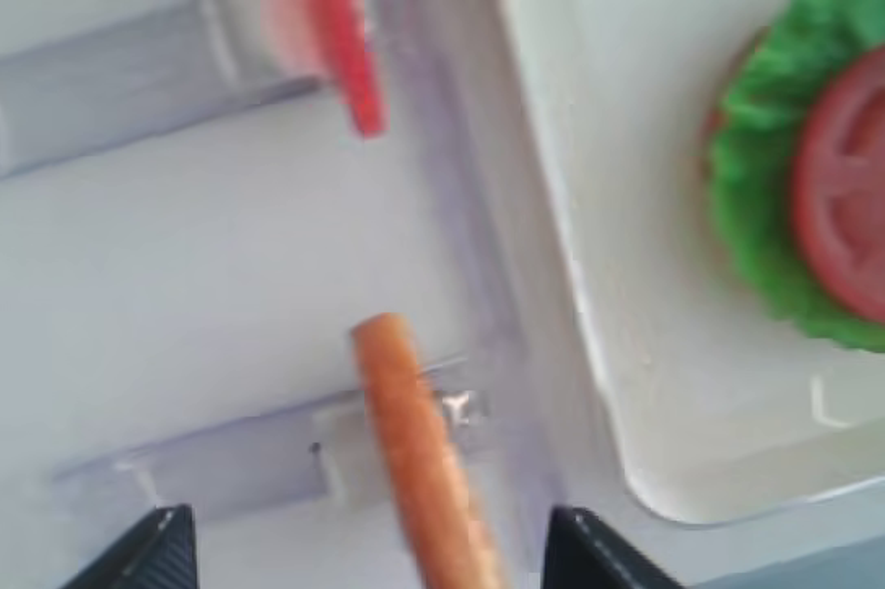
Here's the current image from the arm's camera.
would 4.7 in of forward travel leave the gripper short of the ruffled green lettuce seen at (x=814, y=41)
(Y/N)
Y
Is the gripper more to the left than the tomato slice seen at (x=840, y=163) is? (Y/N)
Y
The ruffled green lettuce seen at (x=814, y=41) is the target. How far do I shift sideways and vertically to align?
right 5.2 in; up 2.7 in
Robot self-check: advance 9 in in gripper direction; still short of the tomato slice seen at (x=840, y=163)? (Y/N)
N
